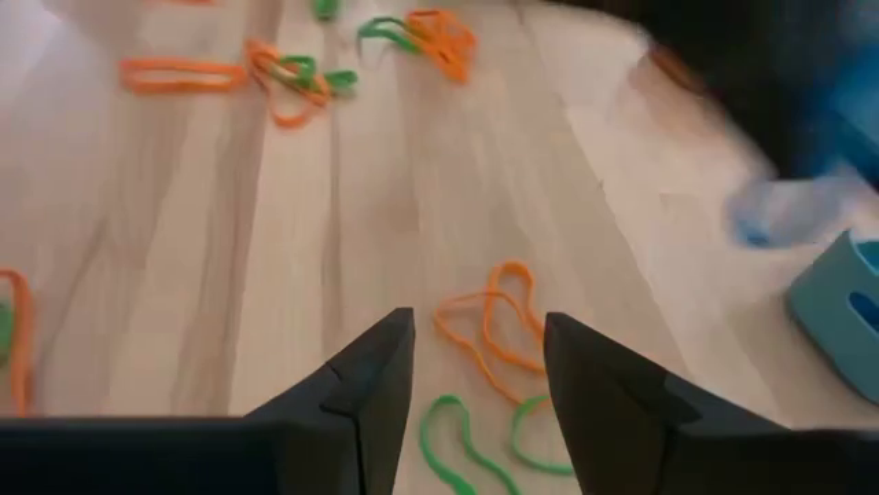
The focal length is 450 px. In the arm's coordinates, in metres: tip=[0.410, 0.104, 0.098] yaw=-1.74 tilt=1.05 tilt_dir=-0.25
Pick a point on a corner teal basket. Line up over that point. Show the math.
Corner teal basket: at (834, 290)
Going straight down, the gripper lands at: (432, 447)
Offset right in the image ≈ 0.232 m
Offset up in the image ≈ 0.089 m
Image right, in the arm's axes = (cos(yaw), sin(yaw)) = (cos(-1.74), sin(-1.74)) = (-0.168, -0.986)
Image up, in the arm's axes = (-sin(yaw), cos(yaw)) = (0.986, -0.168)
Move = offset right × image right + offset up × image up = 0.232 × (-0.168, -0.986) + 0.089 × (0.986, -0.168) = (0.049, -0.244) m
Goal = tip + move = (0.410, 0.104) + (0.049, -0.244) = (0.459, -0.140) m
Distance to move = √(0.049² + (-0.244)²) = 0.249 m
Lined up before the move (within 0.02 m)? 0.249 ≥ 0.02, so no
